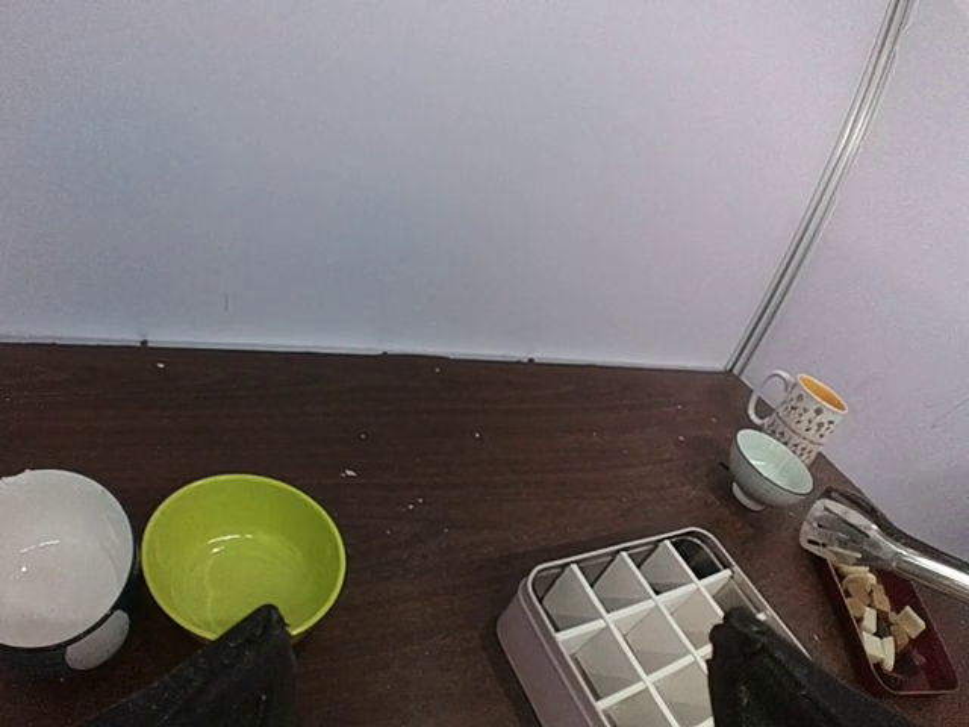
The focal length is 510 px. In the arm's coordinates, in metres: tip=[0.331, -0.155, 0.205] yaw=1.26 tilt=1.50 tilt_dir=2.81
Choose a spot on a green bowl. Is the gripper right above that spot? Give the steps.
Green bowl: pixel (236, 544)
Where the gripper would land: below the picture
Offset right in the picture ≈ -0.117 m
Offset up in the picture ≈ 0.136 m
Picture right, in the arm's axes = (cos(yaw), sin(yaw)) = (cos(1.26), sin(1.26)) = (0.306, 0.952)
Picture up, in the arm's axes = (-sin(yaw), cos(yaw)) = (-0.952, 0.306)
Move = offset right · picture right + offset up · picture up = -0.117 · (0.306, 0.952) + 0.136 · (-0.952, 0.306) = (-0.165, -0.070) m
Goal = tip + move = (0.331, -0.155) + (-0.165, -0.070) = (0.166, -0.225) m
Length of the move = √((-0.165)² + (-0.070)²) = 0.179 m
Lined up (within 0.02 m)? 0.179 ≥ 0.02, so no
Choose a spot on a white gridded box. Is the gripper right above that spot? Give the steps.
White gridded box: pixel (603, 632)
Where the gripper would land: below the picture
Offset right in the picture ≈ 0.108 m
Offset up in the picture ≈ 0.114 m
Picture right, in the arm's axes = (cos(yaw), sin(yaw)) = (cos(1.26), sin(1.26)) = (0.306, 0.952)
Picture up, in the arm's axes = (-sin(yaw), cos(yaw)) = (-0.952, 0.306)
Move = offset right · picture right + offset up · picture up = 0.108 · (0.306, 0.952) + 0.114 · (-0.952, 0.306) = (-0.075, 0.138) m
Goal = tip + move = (0.331, -0.155) + (-0.075, 0.138) = (0.256, -0.017) m
Length of the move = √((-0.075)² + 0.138²) = 0.157 m
Lined up (within 0.02 m)? 0.157 ≥ 0.02, so no
